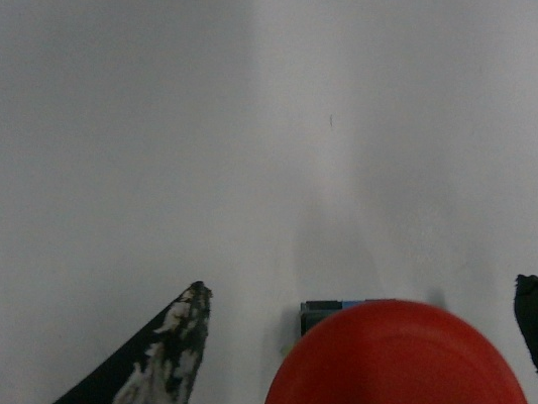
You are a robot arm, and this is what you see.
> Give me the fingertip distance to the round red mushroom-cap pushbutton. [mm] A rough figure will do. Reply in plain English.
The round red mushroom-cap pushbutton is located 33 mm from the end effector's fingertips.
